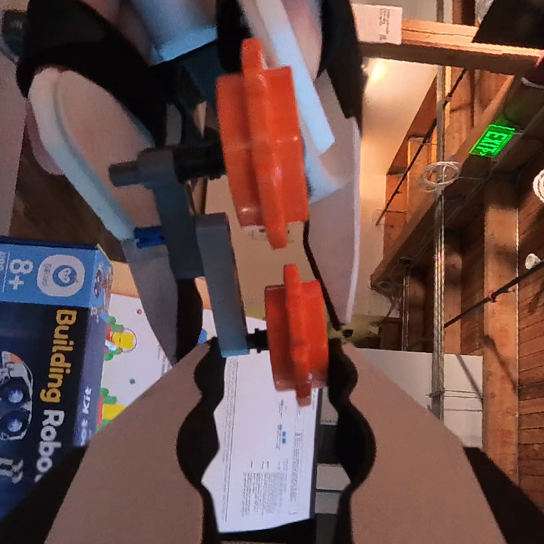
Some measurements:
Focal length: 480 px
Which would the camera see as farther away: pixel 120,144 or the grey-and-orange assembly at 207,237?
pixel 120,144
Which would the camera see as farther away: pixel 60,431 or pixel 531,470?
pixel 531,470
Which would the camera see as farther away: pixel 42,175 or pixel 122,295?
pixel 42,175
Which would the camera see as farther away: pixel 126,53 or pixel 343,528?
pixel 126,53
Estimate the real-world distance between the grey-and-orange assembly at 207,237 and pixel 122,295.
19.7 inches
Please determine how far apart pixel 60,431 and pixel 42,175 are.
93.5 inches
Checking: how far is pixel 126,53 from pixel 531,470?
178.9 inches
